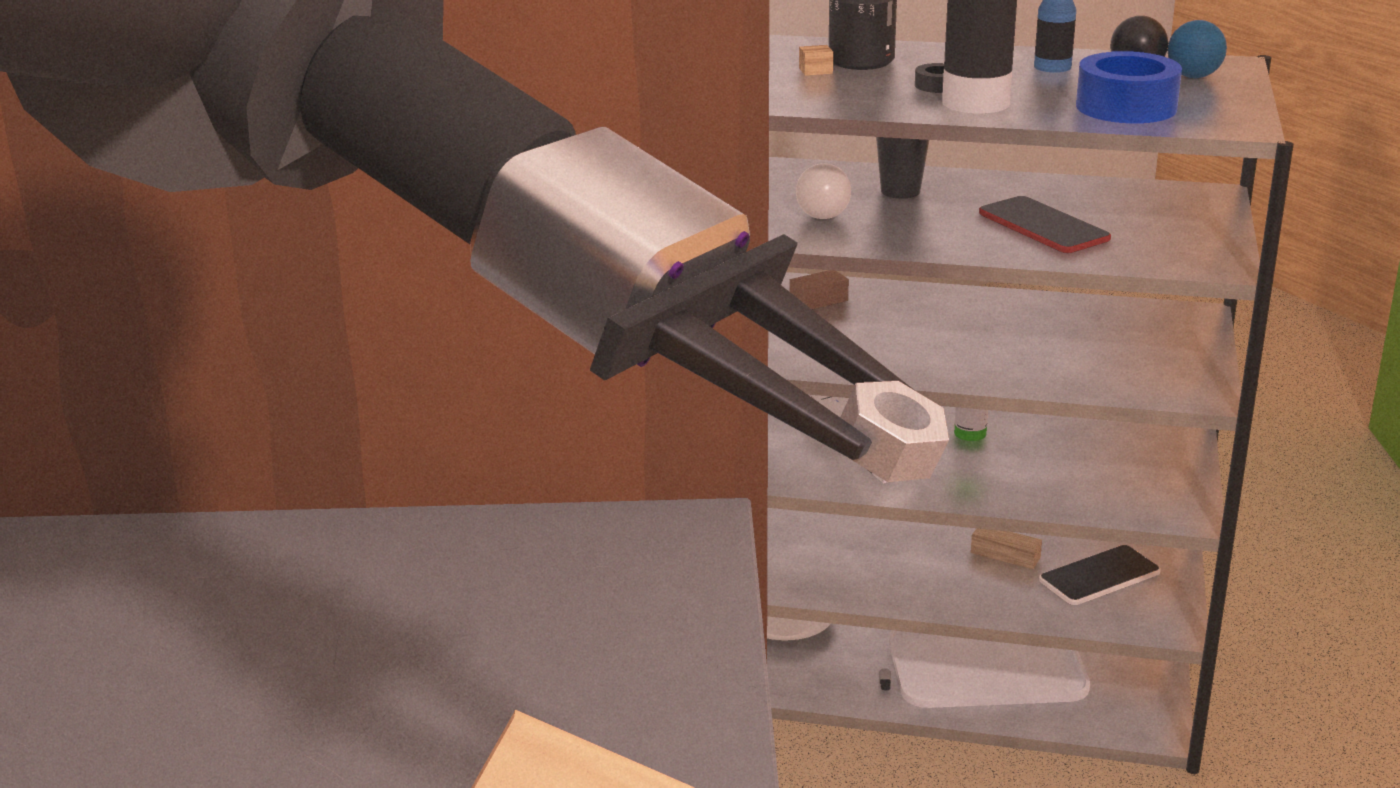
the nut located at (897, 430) z-depth (centimeters) = 46
depth reading for the spot at pixel (439, 62) (centimeters) = 51
nearer to lens (the spot at pixel (886, 387) / the spot at pixel (1229, 240)) = spot at pixel (886, 387)
more distant of the spot at pixel (783, 408) / the spot at pixel (812, 494) = spot at pixel (812, 494)
lens-to-spot at pixel (729, 379) distance (centimeters) = 46
the spot at pixel (425, 159) range from camera (centimeters) = 50
3D distance between the spot at pixel (812, 494) and the nut located at (897, 430) (centimeters) = 172
